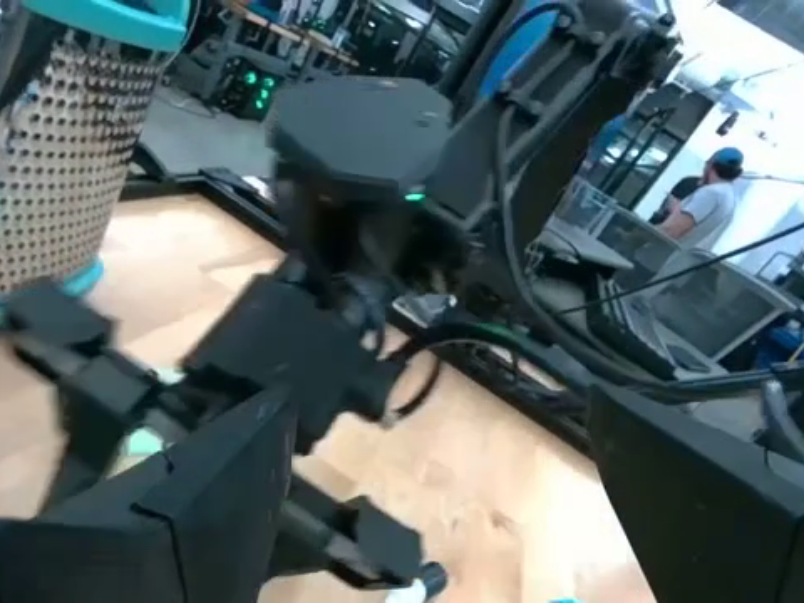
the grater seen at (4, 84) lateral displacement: 0.185m to the left
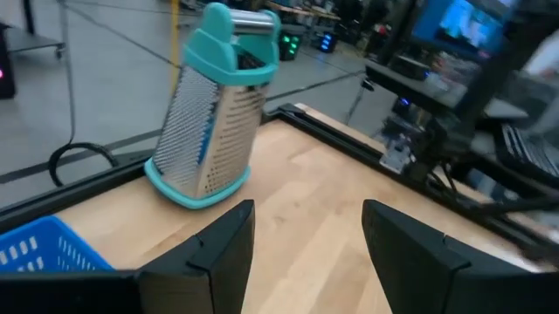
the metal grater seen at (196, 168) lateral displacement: 0.118m to the left
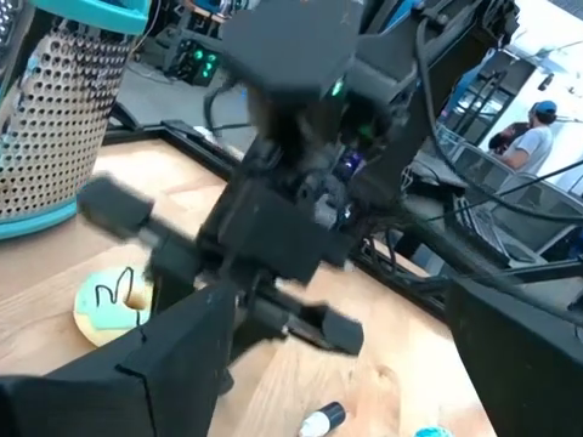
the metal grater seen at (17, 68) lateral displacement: 0.190m to the left
